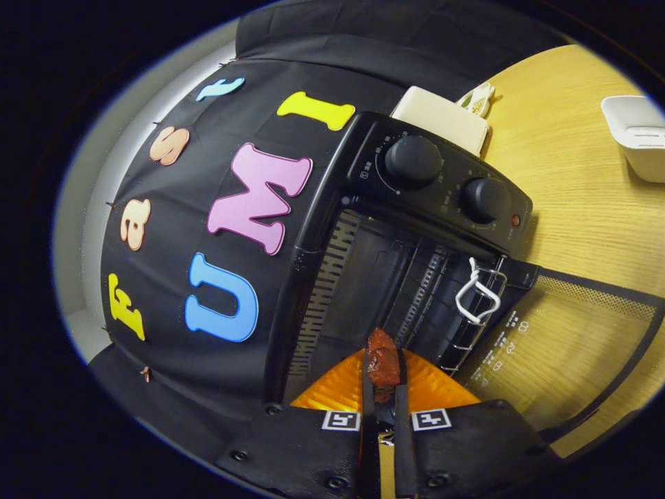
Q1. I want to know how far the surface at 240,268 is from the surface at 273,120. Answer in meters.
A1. 0.644 m

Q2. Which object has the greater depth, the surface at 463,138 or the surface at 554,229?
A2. the surface at 463,138

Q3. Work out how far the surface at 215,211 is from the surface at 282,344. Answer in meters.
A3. 0.756 m

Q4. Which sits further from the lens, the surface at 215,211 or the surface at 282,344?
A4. the surface at 215,211

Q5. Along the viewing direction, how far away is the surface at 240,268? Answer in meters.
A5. 0.750 m

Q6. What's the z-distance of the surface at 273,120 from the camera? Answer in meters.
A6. 0.734 m

